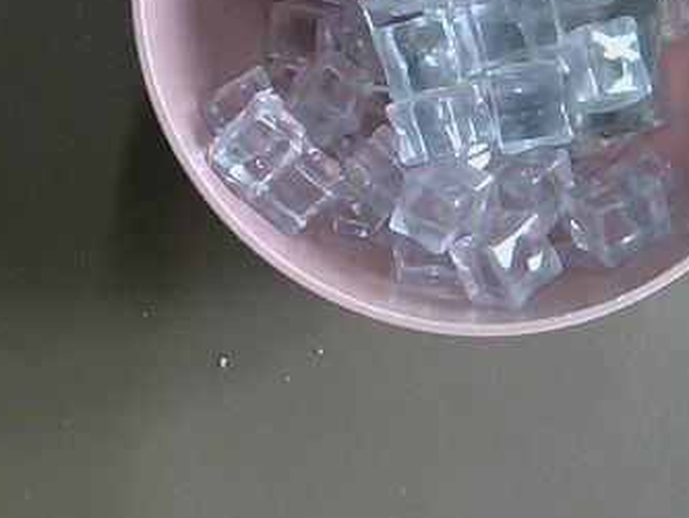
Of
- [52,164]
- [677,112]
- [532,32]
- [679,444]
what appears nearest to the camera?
[532,32]

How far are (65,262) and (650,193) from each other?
0.207 m

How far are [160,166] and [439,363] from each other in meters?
0.130

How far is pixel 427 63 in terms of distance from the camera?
0.284m

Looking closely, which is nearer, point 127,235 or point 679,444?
point 127,235

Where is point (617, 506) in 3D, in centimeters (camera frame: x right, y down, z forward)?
(10.3, 9.4, 38.0)

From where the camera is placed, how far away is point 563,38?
28.1 centimetres

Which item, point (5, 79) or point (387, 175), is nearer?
point (387, 175)

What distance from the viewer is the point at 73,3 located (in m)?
0.354

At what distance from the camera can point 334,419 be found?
0.368 metres

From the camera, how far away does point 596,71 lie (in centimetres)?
28.2

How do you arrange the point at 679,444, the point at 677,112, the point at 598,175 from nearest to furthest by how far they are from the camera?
1. the point at 598,175
2. the point at 677,112
3. the point at 679,444

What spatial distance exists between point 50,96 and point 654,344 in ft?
0.817

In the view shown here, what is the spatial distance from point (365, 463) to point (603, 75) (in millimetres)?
170

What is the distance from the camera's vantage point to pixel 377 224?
316mm

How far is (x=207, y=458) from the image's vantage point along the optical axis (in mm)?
363

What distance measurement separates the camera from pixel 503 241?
0.955ft

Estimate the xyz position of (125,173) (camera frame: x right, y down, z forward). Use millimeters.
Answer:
(-83, -33, 358)

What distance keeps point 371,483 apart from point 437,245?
118 millimetres

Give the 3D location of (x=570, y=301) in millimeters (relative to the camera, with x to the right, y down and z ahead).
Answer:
(64, 12, 283)

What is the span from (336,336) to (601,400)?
104 millimetres

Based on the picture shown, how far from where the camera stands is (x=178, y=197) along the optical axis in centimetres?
36.0

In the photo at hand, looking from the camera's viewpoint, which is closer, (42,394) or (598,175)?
(598,175)
